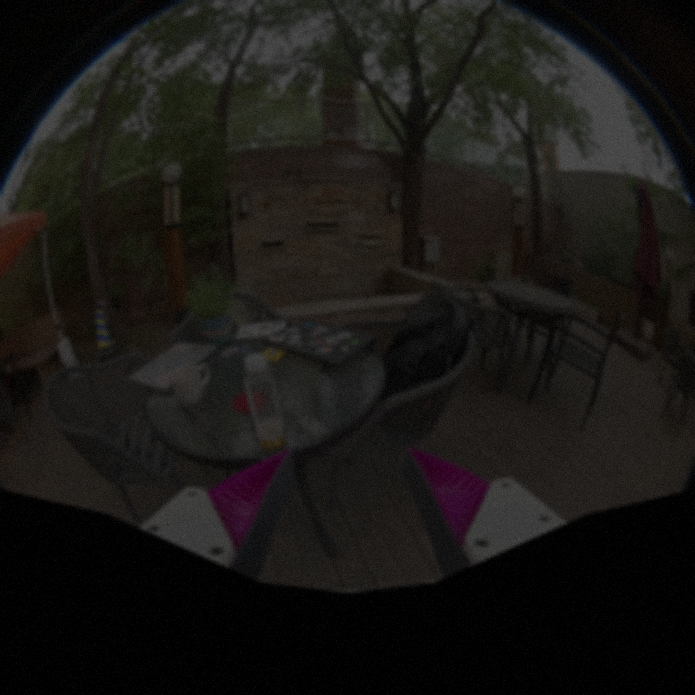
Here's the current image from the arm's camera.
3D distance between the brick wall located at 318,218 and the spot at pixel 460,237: 257 cm.
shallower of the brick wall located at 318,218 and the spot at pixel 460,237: The brick wall located at 318,218.
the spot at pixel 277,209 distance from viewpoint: 326 cm.
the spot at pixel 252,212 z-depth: 317 cm.
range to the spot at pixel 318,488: 128 cm.
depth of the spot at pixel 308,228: 347 cm.
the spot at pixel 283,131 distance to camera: 290 cm.
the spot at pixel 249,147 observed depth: 287 cm.
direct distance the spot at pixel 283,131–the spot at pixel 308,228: 163 cm.
